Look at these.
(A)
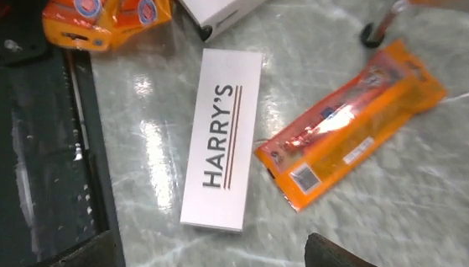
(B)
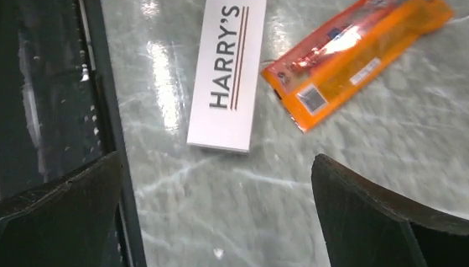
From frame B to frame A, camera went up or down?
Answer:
Up
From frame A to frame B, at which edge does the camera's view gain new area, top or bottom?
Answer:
Bottom
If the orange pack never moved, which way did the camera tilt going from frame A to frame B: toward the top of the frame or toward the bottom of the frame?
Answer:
Toward the bottom of the frame
